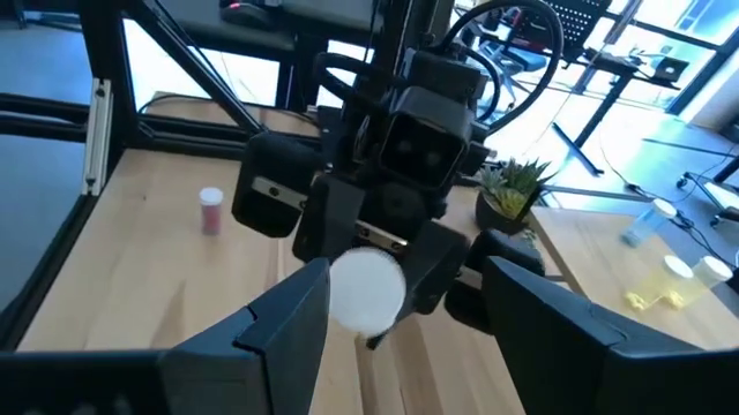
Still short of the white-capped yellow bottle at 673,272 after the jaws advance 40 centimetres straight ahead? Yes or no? no
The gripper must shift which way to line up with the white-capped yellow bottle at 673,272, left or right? right
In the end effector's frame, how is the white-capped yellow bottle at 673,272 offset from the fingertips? 26.4 centimetres right, 12.2 centimetres down and 20.6 centimetres forward
